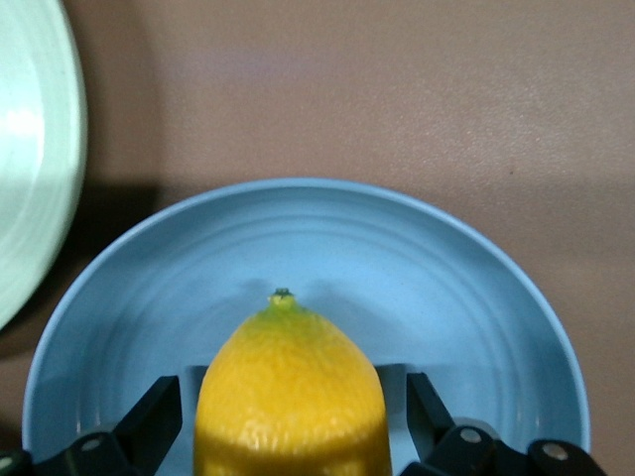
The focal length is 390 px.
### Which direction and how far sideways to align the fingertips with the blue plate located at (431,299)? Measure in centimeters.
Roughly 5.2 cm right.

### My camera shows the blue plate located at (431,299); should I move up or down in this frame to point straight at it?
Move up in the image.

### I need the distance between the fingertips and the lemon. Measure in centimeters.
I'd put it at 6.8 cm.

